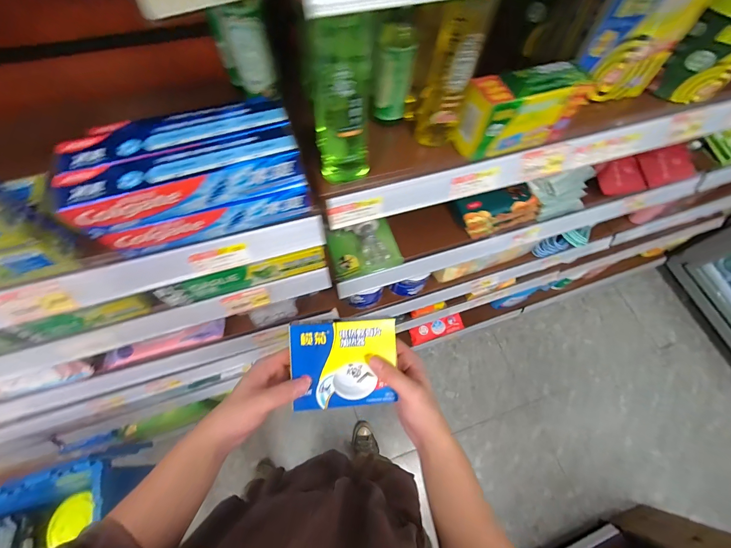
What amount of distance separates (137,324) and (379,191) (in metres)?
0.405

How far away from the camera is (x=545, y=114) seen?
35.7 centimetres

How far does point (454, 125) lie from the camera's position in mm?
392

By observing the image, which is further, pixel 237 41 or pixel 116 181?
pixel 237 41

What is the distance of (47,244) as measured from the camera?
0.981ft

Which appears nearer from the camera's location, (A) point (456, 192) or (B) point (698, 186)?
(A) point (456, 192)

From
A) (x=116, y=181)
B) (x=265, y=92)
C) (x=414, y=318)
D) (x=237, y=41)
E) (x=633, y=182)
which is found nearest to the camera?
(x=116, y=181)

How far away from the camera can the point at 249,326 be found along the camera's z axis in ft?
2.123

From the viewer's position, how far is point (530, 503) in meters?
1.433

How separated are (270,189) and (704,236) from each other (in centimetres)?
226.9

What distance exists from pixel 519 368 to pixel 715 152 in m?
1.268

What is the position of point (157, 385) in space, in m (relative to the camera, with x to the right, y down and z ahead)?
(-0.522, 0.279, 0.796)

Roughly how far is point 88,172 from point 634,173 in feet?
3.157

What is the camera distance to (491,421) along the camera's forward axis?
62.59 inches

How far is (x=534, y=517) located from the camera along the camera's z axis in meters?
1.362

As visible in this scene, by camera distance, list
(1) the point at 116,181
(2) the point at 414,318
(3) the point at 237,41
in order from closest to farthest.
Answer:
1. (1) the point at 116,181
2. (3) the point at 237,41
3. (2) the point at 414,318

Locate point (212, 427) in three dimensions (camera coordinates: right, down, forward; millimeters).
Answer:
(-172, 173, 359)

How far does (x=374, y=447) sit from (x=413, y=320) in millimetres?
715

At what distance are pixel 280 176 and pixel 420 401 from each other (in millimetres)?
291

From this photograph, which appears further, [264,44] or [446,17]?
[264,44]

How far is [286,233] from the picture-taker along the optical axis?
15.16 inches

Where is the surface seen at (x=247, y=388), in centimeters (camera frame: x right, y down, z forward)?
(-13.8, 13.3, 37.0)

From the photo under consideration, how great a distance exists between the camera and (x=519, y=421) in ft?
5.299
